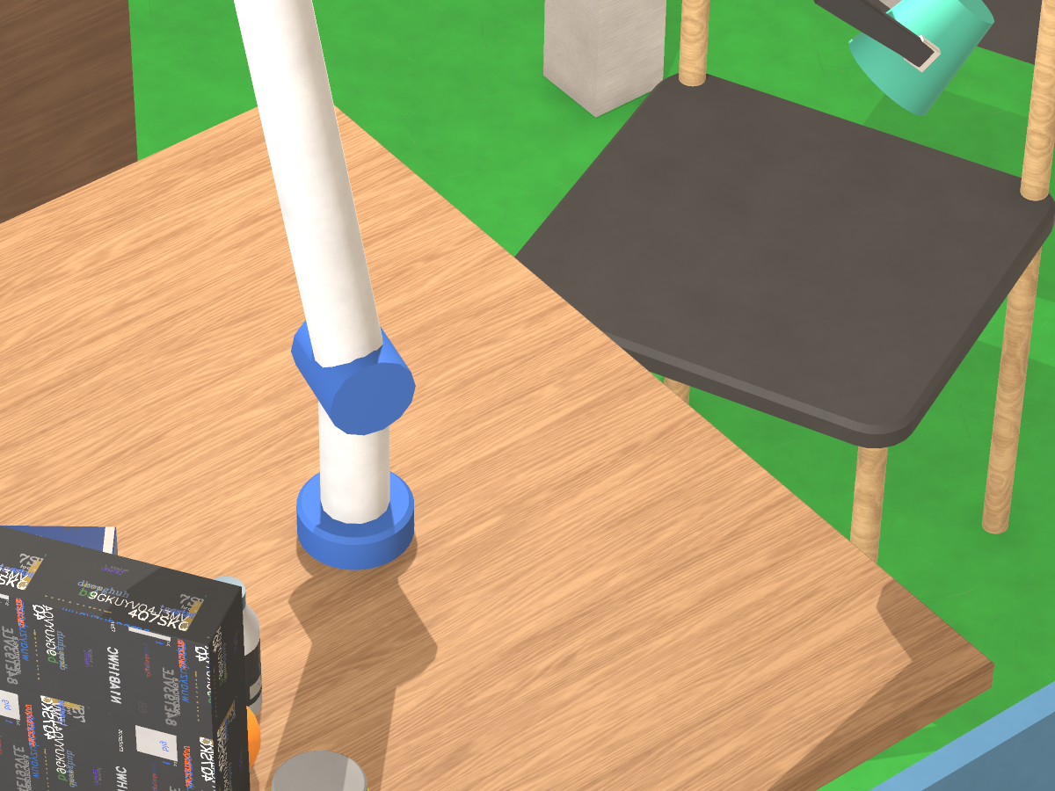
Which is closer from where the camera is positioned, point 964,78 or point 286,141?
point 286,141

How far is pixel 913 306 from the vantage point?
4251 millimetres

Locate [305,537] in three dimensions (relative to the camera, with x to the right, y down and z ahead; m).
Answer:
(-0.171, 0.110, 3.394)

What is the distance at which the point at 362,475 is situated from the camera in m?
3.350

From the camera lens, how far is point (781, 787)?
323.5 centimetres

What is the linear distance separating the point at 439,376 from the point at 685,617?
0.333 meters

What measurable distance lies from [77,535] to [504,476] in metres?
0.355

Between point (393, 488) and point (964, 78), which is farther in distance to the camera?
point (964, 78)

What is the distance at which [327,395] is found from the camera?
327.5cm

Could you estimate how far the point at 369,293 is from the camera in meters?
3.244

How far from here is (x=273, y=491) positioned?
11.348ft

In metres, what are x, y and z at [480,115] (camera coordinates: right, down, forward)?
(-0.056, -0.331, 5.197)

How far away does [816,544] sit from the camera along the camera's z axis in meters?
3.423

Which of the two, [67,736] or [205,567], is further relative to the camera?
[205,567]

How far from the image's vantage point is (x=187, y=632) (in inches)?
115.40

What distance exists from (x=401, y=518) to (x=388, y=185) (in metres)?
0.447

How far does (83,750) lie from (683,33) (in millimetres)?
1621

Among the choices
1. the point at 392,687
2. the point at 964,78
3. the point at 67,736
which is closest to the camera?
the point at 67,736

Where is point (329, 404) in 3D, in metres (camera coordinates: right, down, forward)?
(-0.148, 0.007, 3.274)

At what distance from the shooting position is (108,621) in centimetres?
293.9

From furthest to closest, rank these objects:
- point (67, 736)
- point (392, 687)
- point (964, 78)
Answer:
point (964, 78) → point (392, 687) → point (67, 736)

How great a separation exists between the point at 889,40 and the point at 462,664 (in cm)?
56.8

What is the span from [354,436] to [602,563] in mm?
228
